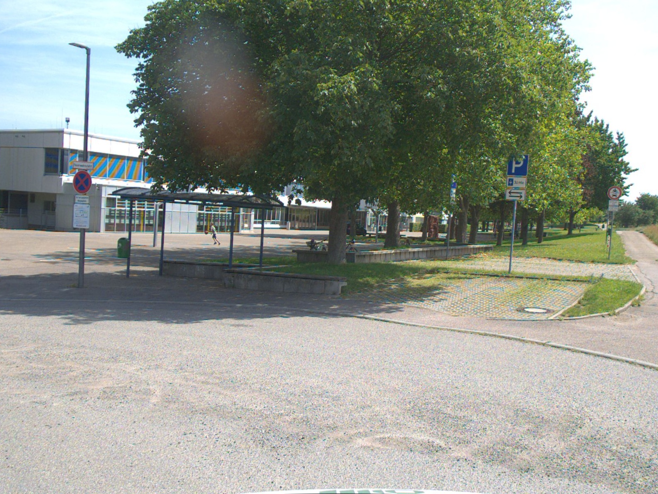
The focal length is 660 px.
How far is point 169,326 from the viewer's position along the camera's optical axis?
11.6 meters

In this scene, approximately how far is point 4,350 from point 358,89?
7.54 m

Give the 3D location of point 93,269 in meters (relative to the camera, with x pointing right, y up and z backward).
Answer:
(-8.35, -0.74, -23.70)

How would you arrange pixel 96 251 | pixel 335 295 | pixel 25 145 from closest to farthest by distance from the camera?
pixel 335 295
pixel 96 251
pixel 25 145

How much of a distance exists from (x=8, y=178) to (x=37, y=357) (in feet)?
188

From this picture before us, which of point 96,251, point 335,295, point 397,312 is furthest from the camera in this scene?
point 96,251

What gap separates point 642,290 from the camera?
652 inches

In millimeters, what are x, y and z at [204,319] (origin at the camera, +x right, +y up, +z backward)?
(-2363, -1308, -12596)

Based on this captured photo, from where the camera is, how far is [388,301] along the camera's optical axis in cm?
1495

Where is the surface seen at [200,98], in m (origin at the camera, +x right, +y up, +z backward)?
(-3.11, 3.42, -16.06)

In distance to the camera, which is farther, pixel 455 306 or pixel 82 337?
pixel 455 306

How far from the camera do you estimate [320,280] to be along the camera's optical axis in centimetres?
1628

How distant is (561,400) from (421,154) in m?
13.2

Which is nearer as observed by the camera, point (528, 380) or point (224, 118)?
point (528, 380)

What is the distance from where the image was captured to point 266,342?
9981mm

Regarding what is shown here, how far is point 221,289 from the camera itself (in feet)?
57.7

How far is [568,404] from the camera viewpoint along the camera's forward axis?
20.5 feet

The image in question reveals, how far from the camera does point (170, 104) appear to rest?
1902 cm

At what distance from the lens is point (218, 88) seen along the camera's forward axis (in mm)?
15532

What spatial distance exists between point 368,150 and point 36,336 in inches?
287

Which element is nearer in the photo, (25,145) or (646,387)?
(646,387)

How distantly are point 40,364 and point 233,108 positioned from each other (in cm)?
1137

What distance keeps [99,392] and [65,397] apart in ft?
1.14
